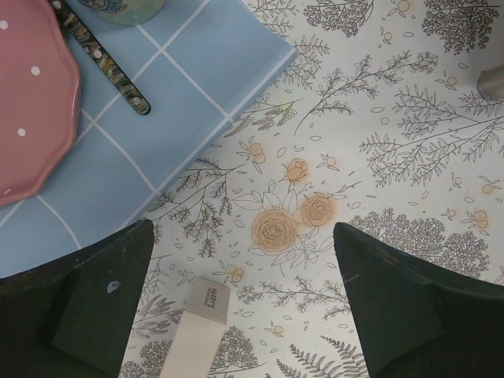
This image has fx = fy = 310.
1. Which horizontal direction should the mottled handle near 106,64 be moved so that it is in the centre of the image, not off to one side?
Right.
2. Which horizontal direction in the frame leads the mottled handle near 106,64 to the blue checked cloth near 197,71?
Right.
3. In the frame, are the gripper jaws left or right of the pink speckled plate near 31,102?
Right.
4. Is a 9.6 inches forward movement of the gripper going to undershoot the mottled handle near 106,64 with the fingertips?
No.
